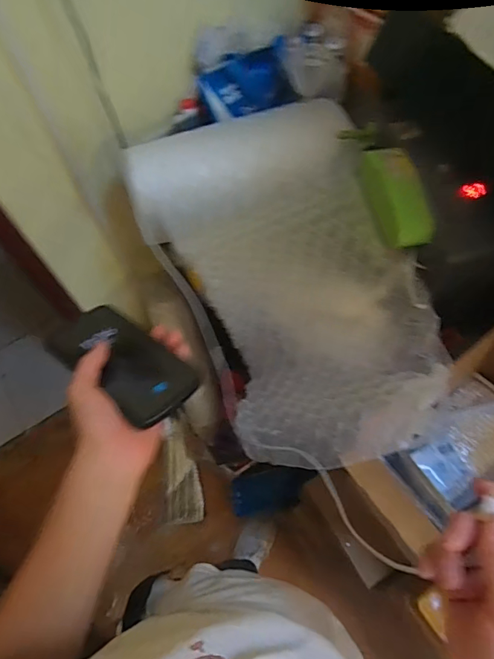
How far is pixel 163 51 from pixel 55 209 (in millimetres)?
389

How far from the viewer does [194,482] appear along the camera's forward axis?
138.5 centimetres

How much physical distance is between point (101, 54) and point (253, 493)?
3.567 feet

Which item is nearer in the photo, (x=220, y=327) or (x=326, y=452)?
(x=326, y=452)

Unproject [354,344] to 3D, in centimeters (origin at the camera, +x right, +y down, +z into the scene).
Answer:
(18.2, 2.5, 72.7)

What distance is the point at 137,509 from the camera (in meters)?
1.364

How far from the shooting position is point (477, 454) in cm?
72.7

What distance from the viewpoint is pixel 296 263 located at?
2.385 ft

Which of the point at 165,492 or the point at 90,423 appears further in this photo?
the point at 165,492

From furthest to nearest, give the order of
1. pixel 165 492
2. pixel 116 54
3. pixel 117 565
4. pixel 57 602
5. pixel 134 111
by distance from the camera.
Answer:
pixel 165 492
pixel 117 565
pixel 134 111
pixel 116 54
pixel 57 602

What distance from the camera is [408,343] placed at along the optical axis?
2.103 feet

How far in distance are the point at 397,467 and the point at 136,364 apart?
0.640 meters

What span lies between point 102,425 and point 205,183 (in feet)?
1.700

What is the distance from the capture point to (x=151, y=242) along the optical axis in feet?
2.575

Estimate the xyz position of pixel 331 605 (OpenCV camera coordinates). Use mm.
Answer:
(222, 723, 1123)

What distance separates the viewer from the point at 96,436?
0.371 m

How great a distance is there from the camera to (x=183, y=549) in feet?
4.200

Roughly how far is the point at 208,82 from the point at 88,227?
422mm

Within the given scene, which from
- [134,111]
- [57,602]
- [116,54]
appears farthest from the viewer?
[134,111]

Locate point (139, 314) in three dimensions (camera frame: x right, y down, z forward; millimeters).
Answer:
(-307, -44, 1220)

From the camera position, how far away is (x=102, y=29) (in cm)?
68.2

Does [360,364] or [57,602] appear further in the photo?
[360,364]

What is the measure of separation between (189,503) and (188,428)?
0.861ft
